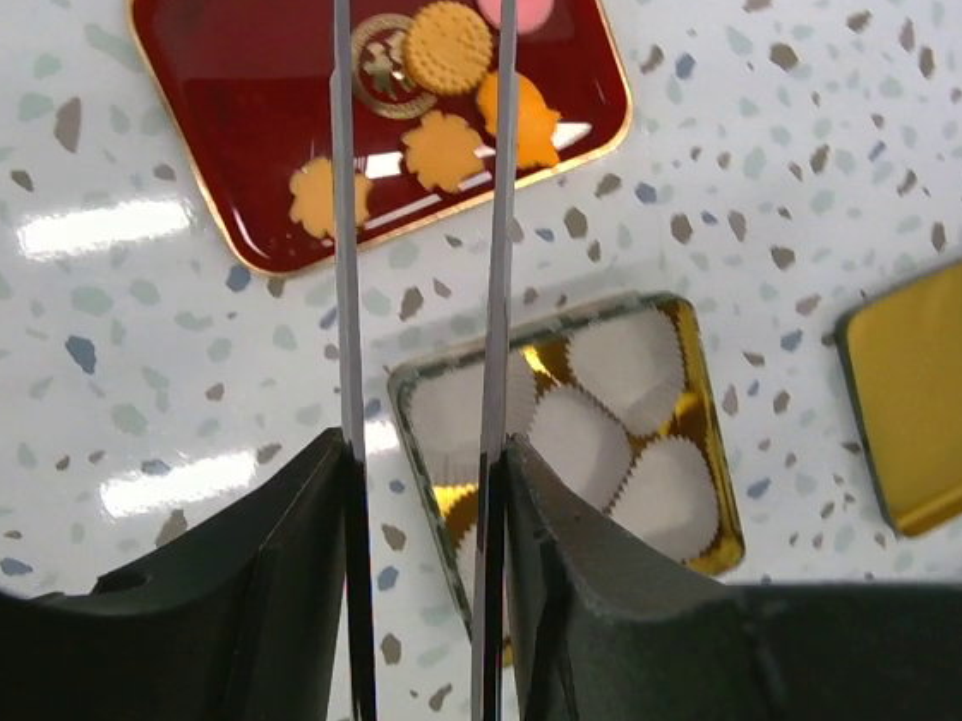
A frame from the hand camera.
Gust hitting the red tray near [211, 67] on its outward-facing side: would it move right or left in the photo?
Options: left | right
right
On which side should I place a label so it stays clear of the red tray near [211, 67], right or left?
Options: right | left
right
